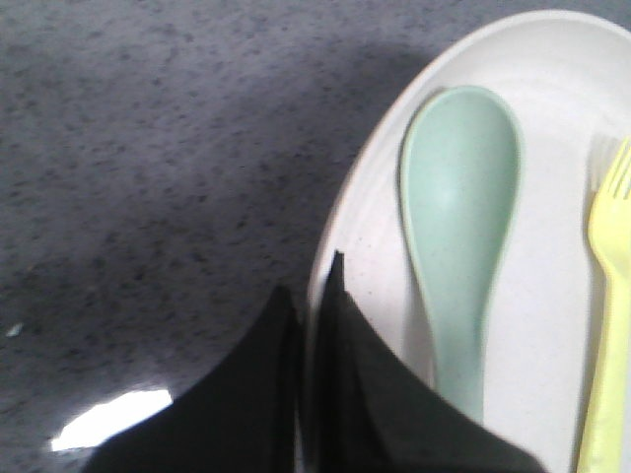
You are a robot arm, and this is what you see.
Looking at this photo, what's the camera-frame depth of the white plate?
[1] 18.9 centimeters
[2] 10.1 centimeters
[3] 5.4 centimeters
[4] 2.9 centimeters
1
